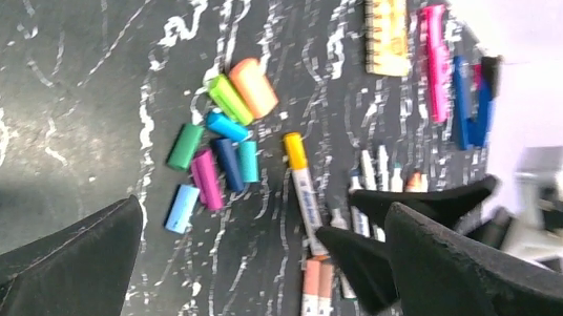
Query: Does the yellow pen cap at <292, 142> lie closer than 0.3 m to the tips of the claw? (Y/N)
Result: Y
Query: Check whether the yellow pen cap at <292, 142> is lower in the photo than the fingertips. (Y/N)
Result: N
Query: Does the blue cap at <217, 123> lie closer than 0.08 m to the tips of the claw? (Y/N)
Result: N
